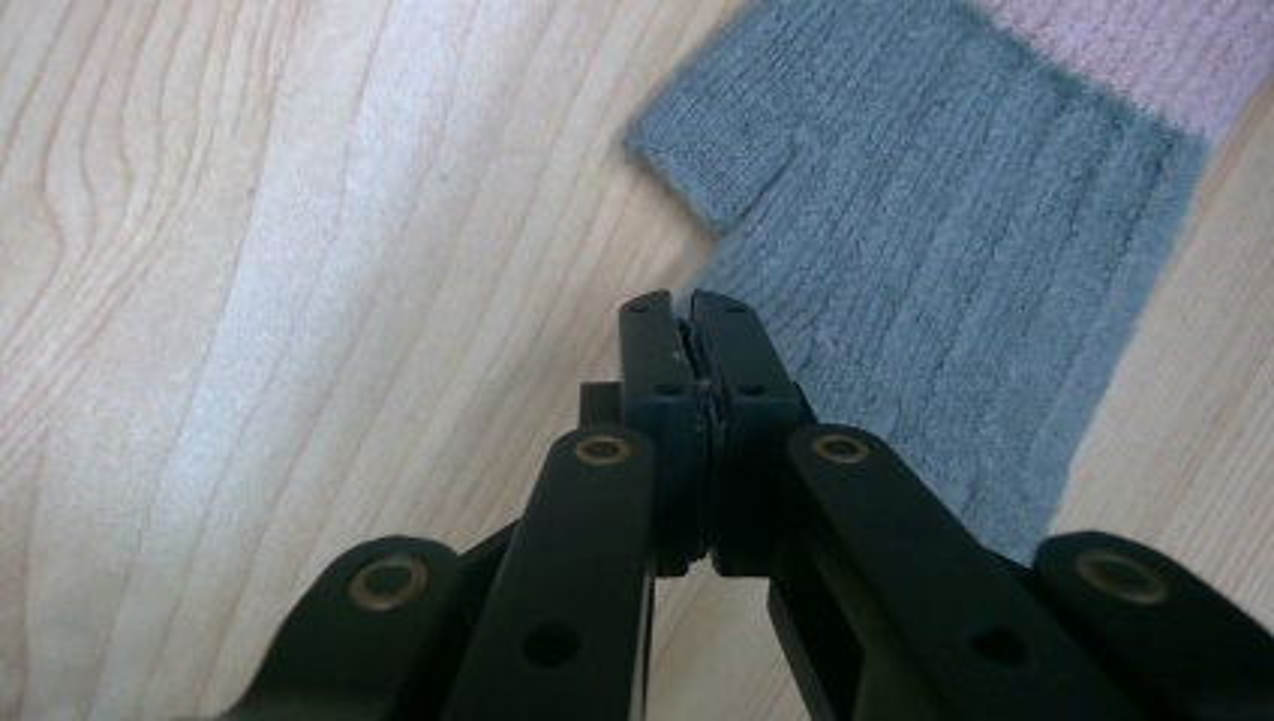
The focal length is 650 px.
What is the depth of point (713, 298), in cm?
12.3
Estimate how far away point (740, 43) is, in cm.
12.8
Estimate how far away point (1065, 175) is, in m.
0.131
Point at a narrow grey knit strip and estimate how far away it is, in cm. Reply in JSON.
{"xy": [938, 196], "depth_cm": 13.0}
